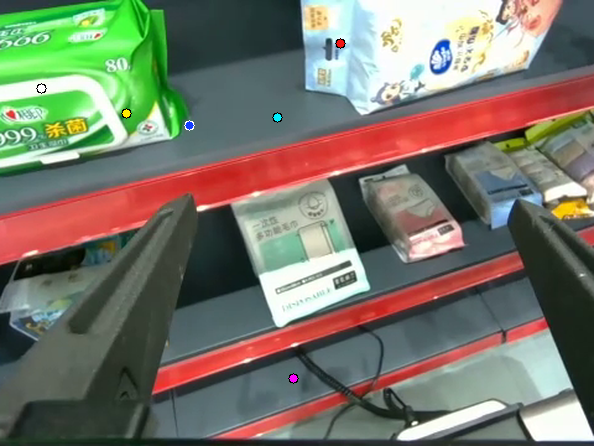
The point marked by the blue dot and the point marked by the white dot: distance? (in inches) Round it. They're about 5 inches apart.
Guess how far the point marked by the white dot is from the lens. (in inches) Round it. Maybe 12 inches.
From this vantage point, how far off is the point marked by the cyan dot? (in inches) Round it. Depth: 16 inches.
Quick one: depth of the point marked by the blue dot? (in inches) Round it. I'd say 16 inches.
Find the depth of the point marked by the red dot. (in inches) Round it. Roughly 15 inches.
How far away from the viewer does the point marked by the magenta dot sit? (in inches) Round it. I'd say 41 inches.
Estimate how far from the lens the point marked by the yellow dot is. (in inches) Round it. About 14 inches from the camera.
